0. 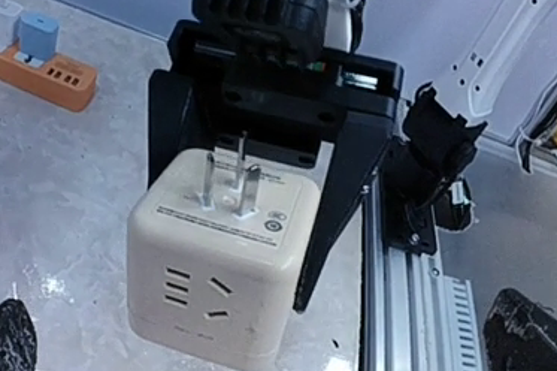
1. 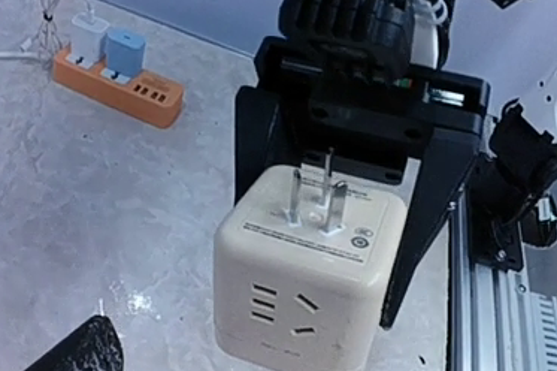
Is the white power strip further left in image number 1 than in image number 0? no
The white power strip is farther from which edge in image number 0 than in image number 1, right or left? right
